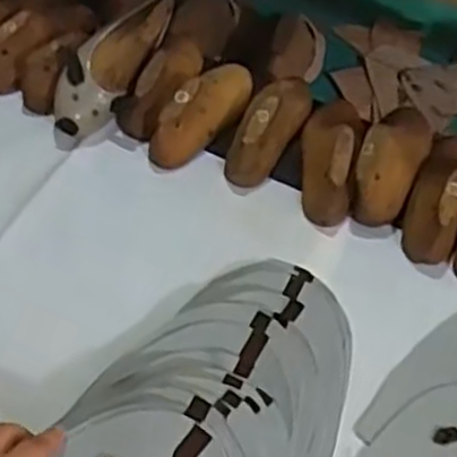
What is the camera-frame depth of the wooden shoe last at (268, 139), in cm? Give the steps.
Edge pixels: (298, 77), (230, 183)
Physical size across the view ~ 11.0 cm
Size in pixels = sqrt((298 - 230)**2 + (183 - 77)**2) = 126 px
Focal length ~ 790 px
Depth = focal length * physical size / size in pixels = 790 * 11.0 / 126 = 69.0 cm
